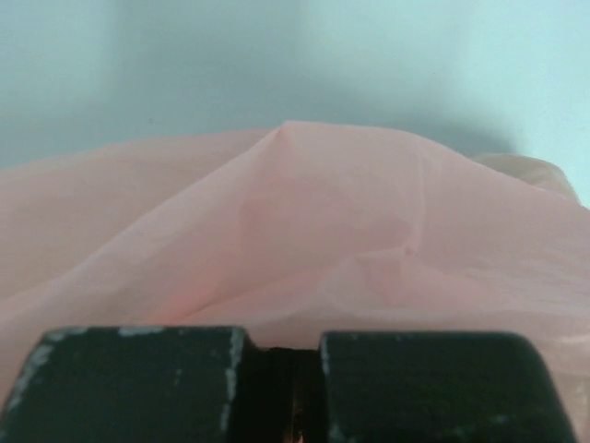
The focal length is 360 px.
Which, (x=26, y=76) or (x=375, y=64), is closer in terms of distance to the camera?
(x=26, y=76)

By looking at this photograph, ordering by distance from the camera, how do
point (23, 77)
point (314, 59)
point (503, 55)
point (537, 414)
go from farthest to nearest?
point (503, 55) → point (314, 59) → point (23, 77) → point (537, 414)

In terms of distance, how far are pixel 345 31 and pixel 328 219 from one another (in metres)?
0.081

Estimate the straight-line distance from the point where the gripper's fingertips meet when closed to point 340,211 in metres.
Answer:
0.030

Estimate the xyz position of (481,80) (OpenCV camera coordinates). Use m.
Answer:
(0.095, -0.074, 0.185)

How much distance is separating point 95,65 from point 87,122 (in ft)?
0.067

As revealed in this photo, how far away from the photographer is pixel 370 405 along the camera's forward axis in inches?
1.18

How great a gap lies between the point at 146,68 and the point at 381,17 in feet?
0.337

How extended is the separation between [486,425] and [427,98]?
6.83 inches

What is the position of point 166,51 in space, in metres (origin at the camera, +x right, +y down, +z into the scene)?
(-0.050, -0.064, 0.133)

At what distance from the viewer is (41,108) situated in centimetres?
12.4

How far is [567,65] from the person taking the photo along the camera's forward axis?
0.678 ft

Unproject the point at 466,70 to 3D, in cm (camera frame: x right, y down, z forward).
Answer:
(8.4, -7.7, 18.0)

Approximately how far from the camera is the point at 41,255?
0.418 feet

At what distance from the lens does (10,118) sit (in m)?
0.122

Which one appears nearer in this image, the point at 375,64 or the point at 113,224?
the point at 113,224

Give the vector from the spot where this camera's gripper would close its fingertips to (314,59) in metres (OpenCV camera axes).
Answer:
(0.008, -0.087, 0.003)

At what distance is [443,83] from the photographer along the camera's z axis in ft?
0.582

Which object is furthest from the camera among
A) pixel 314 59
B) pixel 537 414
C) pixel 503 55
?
pixel 503 55

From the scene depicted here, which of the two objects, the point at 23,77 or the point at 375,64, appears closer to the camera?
the point at 23,77

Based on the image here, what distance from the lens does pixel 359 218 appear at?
0.156 metres

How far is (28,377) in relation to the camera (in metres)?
0.032

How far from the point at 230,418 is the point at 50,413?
0.049ft

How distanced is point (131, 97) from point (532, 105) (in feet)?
0.680

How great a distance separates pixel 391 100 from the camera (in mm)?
170

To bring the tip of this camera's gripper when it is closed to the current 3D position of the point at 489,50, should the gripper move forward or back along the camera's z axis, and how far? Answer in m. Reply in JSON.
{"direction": "forward", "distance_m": 0.033}

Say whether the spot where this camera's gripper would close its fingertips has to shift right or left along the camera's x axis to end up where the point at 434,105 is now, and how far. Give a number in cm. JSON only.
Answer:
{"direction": "right", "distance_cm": 6.9}
